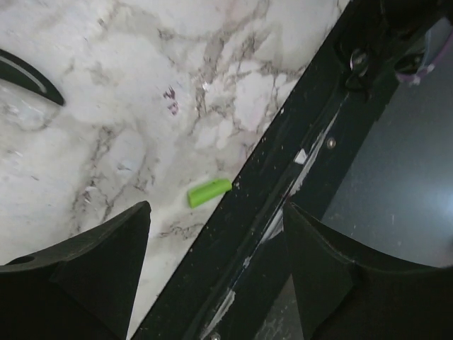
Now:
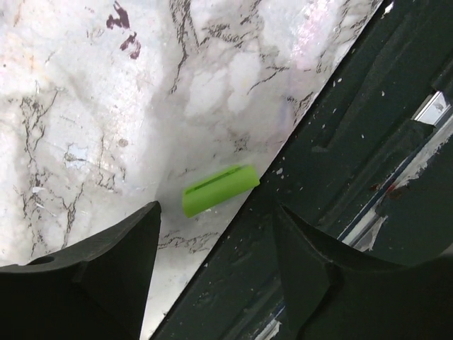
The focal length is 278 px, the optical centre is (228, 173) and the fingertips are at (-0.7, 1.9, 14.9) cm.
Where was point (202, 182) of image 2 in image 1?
[197, 188]
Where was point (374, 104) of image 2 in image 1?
[279, 152]
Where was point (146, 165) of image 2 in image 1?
[168, 175]
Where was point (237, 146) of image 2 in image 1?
[218, 168]
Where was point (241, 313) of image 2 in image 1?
[208, 291]
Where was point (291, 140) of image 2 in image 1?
[244, 167]
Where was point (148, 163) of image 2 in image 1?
[169, 174]
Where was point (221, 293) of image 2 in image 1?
[198, 273]
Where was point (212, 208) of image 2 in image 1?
[202, 205]
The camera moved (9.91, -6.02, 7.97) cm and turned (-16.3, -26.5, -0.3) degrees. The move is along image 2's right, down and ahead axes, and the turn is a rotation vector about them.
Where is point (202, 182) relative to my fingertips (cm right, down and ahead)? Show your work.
Same point in image 1: (197, 188)
Lens distortion: small
Corrected for the turn = (197, 188) rotated by (16.3, 26.5, 0.3) degrees = (332, 105)
Disparity in x = 332 - 202 = 130 px
Pixels from centre = 332 - 228 = 104 px
Depth = (focal length * move right - pixels from centre * move ahead) / disparity = (278 * 9.91 - 104 * 7.97) / 130 = (2754.98 - 828.88) / 130 = 1926.1 / 130 = 14.8 cm
Right of the camera = (x - centre x) * depth / focal length = (202 - 228) * 14.8 / 278 = -1.4 cm
Down from the camera = (y - centre y) * depth / focal length = (182 - 173) * 14.8 / 278 = 0.5 cm
From the fingertips = (right, down, depth) - fingertips = (-1.4, 0.5, 14.8) - (-0.7, 1.9, 14.9) = (-0.7, -1.4, -0.1) cm
Between the fingers? maybe
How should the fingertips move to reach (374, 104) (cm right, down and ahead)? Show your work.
Same point in image 1: (279, 152)
Lens distortion: small
Corrected for the turn = (279, 152) rotated by (16.3, 26.5, 0.3) degrees = (449, 52)
Disparity in x = 449 - 374 = 75 px
Pixels from centre = 449 - 228 = 221 px
Depth = (focal length * move right - pixels from centre * move ahead) / disparity = (278 * 9.91 - 221 * 7.97) / 75 = (2754.98 - 1761.37) / 75 = 993.61 / 75 = 13.2 cm
Right of the camera = (x - centre x) * depth / focal length = (374 - 228) * 13.2 / 278 = 6.9 cm
Down from the camera = (y - centre y) * depth / focal length = (104 - 173) * 13.2 / 278 = -3.3 cm
From the fingertips = (right, down, depth) - fingertips = (6.9, -3.3, 13.2) - (-0.7, 1.9, 14.9) = (7.6, -5.2, -1.7) cm
Between the fingers? no
